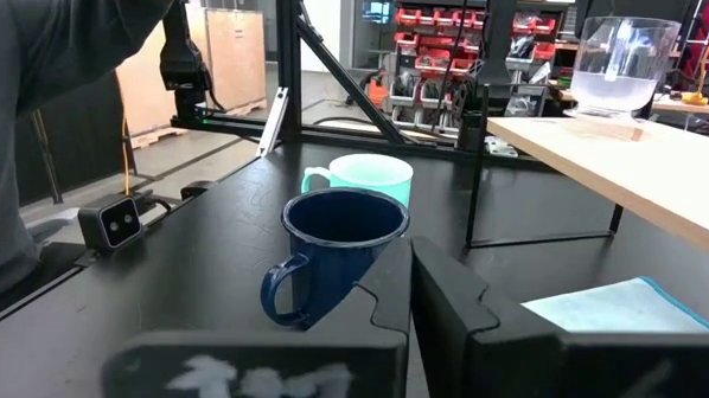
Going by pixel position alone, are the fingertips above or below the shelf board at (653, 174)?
below

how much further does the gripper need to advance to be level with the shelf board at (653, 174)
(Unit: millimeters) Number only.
148

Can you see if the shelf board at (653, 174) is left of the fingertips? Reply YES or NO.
NO

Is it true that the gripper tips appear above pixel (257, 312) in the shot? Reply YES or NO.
YES

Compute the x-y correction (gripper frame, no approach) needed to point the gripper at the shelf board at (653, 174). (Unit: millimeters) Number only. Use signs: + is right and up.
[181, -27]

